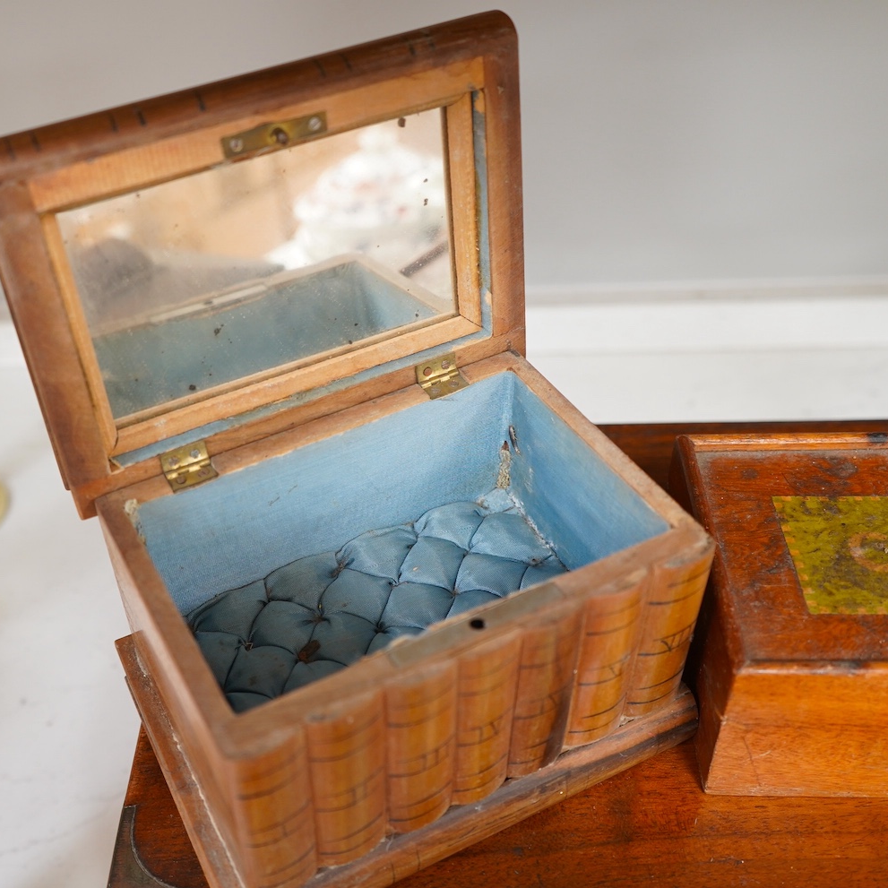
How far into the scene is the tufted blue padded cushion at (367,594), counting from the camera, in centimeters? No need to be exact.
55 centimeters.

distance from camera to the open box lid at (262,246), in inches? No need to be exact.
21 inches.

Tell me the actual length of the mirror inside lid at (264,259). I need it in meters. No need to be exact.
0.14 meters.

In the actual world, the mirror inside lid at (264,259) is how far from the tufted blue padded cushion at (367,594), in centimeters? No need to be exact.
13 centimeters.

